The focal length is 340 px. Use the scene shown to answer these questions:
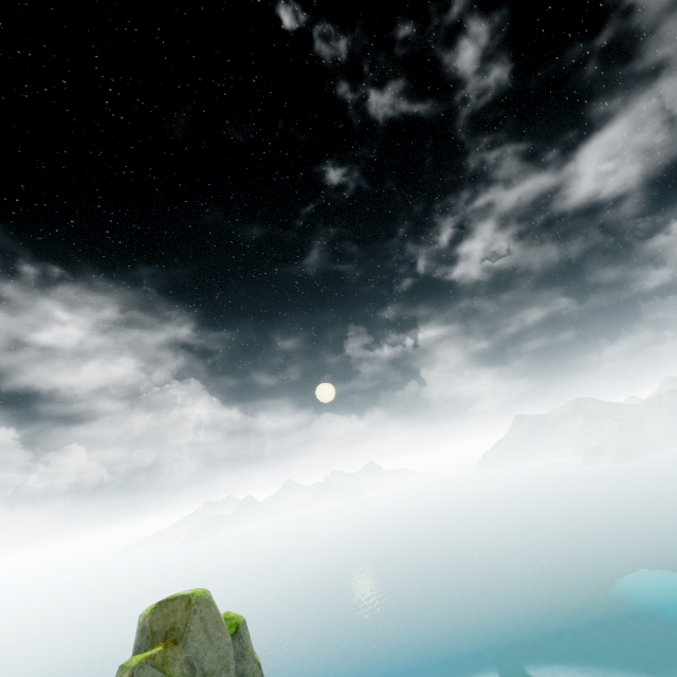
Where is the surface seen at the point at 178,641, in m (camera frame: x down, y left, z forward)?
(8.99, 4.75, 10.04)

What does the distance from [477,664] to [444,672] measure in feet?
27.8

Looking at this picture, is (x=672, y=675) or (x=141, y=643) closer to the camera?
(x=141, y=643)

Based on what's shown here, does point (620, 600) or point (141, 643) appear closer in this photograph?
point (141, 643)

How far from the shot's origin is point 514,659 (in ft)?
241

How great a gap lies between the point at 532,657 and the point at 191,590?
95.6 metres

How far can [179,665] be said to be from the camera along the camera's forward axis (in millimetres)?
9594

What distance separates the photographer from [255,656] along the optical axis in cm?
1188

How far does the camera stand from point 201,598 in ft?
36.9

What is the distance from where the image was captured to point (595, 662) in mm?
63531

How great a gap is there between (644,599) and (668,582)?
6521mm

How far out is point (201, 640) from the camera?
10.4 m

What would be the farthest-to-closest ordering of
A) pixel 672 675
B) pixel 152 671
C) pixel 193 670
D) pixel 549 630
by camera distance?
1. pixel 549 630
2. pixel 672 675
3. pixel 193 670
4. pixel 152 671

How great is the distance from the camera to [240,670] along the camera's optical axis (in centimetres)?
1114

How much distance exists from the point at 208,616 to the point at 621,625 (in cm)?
10024

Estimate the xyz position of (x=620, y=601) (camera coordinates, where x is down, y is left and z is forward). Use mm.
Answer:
(57369, -61524, 73875)

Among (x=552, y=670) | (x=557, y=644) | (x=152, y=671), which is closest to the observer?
(x=152, y=671)

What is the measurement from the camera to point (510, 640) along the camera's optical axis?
256ft

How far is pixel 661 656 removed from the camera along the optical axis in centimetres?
6053

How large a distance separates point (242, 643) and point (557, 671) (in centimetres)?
8782

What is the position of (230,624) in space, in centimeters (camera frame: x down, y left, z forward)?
(1010, 383, 1195)

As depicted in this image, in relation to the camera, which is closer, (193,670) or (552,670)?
(193,670)

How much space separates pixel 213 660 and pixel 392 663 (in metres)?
90.8
